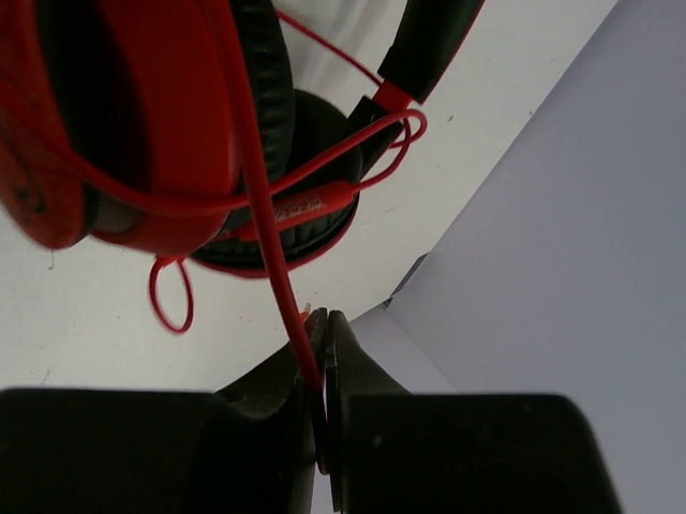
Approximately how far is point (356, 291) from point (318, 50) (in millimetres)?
402

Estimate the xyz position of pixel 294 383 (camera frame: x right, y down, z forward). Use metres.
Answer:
(-0.009, 0.022, 0.077)

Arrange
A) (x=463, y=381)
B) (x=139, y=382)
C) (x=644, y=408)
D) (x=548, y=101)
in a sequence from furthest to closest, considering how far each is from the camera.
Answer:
(x=463, y=381) → (x=644, y=408) → (x=548, y=101) → (x=139, y=382)

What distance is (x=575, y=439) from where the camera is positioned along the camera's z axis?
0.032 meters

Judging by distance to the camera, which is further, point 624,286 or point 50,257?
point 624,286

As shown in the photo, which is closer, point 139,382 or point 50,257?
point 50,257

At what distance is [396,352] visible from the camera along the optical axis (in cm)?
77.2

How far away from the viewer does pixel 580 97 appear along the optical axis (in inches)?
19.61

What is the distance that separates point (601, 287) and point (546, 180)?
0.522ft

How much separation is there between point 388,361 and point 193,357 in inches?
17.26

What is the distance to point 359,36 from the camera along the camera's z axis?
0.747ft

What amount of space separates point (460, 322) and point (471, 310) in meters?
0.036

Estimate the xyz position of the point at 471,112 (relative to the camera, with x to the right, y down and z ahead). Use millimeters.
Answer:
(123, -144, 401)

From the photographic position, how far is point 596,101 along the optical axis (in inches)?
19.23

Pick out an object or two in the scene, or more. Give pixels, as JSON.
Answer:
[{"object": "thin red cord", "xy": [265, 213]}, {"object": "ear cups", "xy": [161, 107]}]

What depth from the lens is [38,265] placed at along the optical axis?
0.195 meters

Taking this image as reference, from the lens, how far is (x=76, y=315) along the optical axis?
0.238 m

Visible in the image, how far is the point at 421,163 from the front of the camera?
41.3cm
